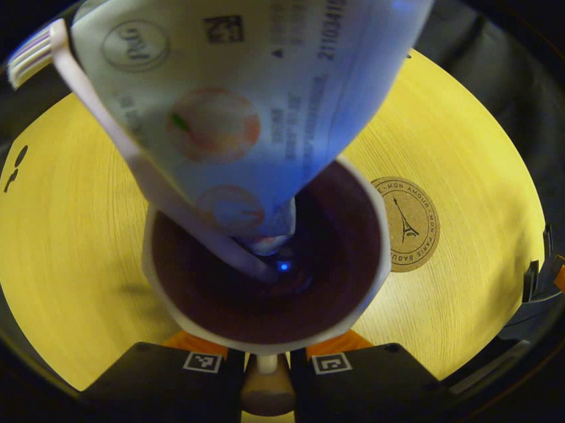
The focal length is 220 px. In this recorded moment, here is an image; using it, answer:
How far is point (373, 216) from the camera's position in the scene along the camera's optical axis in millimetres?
69

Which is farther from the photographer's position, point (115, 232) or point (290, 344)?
point (115, 232)

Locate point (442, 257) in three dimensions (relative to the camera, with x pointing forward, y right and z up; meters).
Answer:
(0.161, 0.157, -0.051)

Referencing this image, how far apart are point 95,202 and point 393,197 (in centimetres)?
27.9

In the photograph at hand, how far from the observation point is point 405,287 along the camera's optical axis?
0.494 feet

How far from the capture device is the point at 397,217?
0.165 m

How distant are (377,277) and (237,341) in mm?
61

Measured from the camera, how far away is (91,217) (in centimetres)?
14.2

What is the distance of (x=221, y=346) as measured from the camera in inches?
2.87

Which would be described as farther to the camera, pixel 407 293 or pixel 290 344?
pixel 407 293

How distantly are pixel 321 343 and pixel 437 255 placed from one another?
15.9 centimetres

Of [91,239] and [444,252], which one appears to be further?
[444,252]

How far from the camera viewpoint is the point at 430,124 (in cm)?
21.1

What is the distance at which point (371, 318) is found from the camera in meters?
0.142

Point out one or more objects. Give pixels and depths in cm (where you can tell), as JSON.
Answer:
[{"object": "coaster", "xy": [406, 224], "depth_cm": 16.5}, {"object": "toothpaste tube", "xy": [244, 82]}, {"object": "toothbrush", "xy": [111, 122]}, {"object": "cup", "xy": [271, 339]}]

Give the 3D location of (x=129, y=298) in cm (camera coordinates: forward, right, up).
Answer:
(12.8, -12.4, -8.3)

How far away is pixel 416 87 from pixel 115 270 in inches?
18.51

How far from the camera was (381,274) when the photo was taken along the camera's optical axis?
0.063 meters
